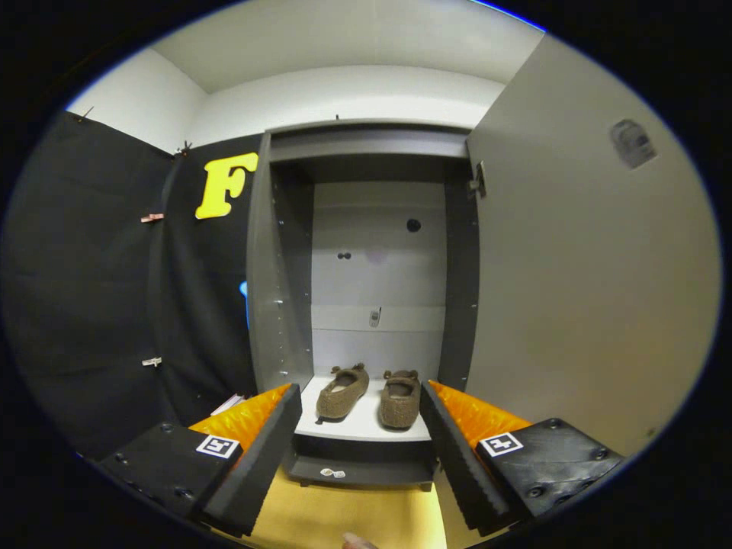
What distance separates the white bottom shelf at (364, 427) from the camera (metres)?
About 0.371 m from the camera.
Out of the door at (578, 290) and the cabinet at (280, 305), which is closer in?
The closer one is the door.
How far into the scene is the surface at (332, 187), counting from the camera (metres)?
It's roughly 0.623 m from the lens.
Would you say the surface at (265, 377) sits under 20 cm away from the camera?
Nope
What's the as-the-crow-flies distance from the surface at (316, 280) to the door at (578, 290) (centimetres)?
Close to 55.8 cm.
